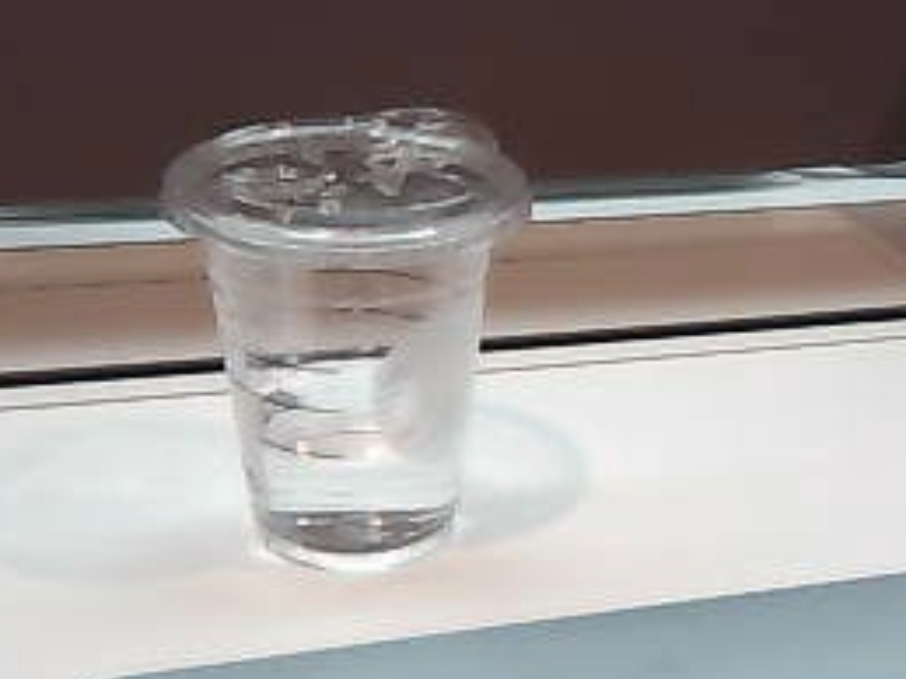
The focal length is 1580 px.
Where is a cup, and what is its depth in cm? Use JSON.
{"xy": [348, 232], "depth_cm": 38.7}
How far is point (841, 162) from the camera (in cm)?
71.6
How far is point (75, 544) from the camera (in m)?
0.46
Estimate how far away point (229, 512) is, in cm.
47.5
